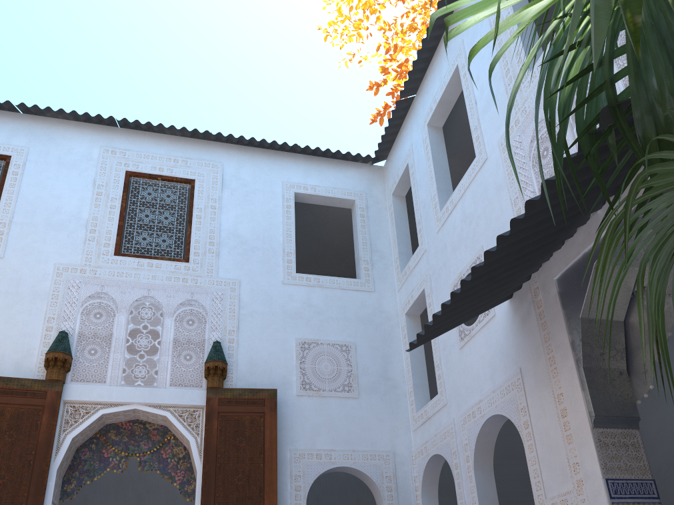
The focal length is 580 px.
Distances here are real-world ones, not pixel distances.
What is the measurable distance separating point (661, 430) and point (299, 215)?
4880mm

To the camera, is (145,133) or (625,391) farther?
(145,133)

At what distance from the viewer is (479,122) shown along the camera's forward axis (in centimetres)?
444

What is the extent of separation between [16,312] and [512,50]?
420 cm

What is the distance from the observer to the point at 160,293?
5.11 m

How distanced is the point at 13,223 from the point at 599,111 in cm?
484

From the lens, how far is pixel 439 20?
528cm

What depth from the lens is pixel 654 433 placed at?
21.1ft

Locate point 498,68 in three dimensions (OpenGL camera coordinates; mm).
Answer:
(1113, 1248, -4275)

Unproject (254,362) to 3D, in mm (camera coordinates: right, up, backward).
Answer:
(-715, -941, -4966)

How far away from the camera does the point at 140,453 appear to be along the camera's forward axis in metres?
4.55

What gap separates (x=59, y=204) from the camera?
212 inches

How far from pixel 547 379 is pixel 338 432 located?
2146mm

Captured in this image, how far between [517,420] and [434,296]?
162 cm

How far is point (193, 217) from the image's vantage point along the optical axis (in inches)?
222

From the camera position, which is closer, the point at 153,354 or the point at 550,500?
the point at 550,500

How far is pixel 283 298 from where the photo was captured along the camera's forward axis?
540 cm

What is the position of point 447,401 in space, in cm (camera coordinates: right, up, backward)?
(84, -113, -435)

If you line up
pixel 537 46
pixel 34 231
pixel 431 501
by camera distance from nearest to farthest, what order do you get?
pixel 537 46
pixel 431 501
pixel 34 231

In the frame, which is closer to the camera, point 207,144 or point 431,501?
point 431,501

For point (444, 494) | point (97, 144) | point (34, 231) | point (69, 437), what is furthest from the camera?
point (444, 494)

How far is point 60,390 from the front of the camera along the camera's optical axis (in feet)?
14.3

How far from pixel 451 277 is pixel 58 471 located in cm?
331
